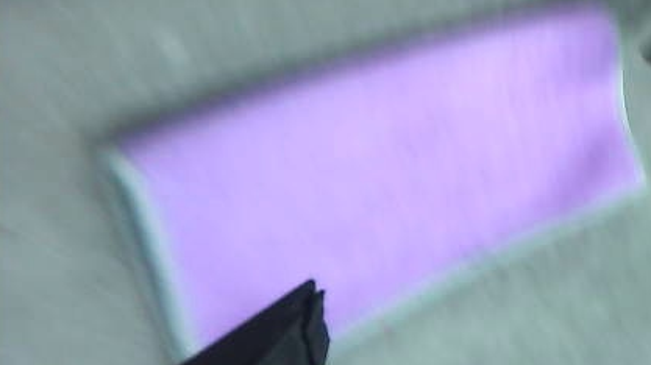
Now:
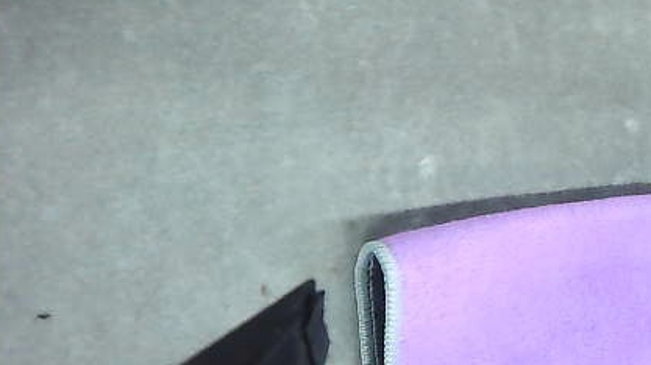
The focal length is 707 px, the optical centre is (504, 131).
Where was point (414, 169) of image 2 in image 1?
[160, 55]
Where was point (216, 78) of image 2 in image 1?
out of view
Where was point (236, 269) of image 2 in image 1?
out of view
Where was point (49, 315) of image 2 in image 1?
out of view
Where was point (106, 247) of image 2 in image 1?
out of view
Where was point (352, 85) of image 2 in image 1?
out of view
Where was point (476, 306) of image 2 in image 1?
[265, 198]
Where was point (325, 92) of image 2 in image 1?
out of view
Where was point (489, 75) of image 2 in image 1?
out of view
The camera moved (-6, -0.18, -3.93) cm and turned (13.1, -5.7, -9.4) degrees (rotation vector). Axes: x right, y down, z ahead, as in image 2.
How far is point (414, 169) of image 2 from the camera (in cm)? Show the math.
Same point in image 1: (160, 55)
Lens distortion: small
Without the rotation = (160, 55) rotated by (-13.1, 5.7, 9.4) degrees = (248, 169)
Disparity in x = 248 - 414 = -166 px
Pixels from centre = 248 - 504 = -256 px
Depth = (focal length * move right - pixels from centre * move ahead) / disparity = (707 * (-6) - (-256) * (-3.93)) / (-166) = (-4242 - 1006.08) / (-166) = -5248.08 / (-166) = 31.6 cm
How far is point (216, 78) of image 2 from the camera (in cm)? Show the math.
Same point in image 1: out of view, so can't triangulate
Depth ≈ 28.1 cm
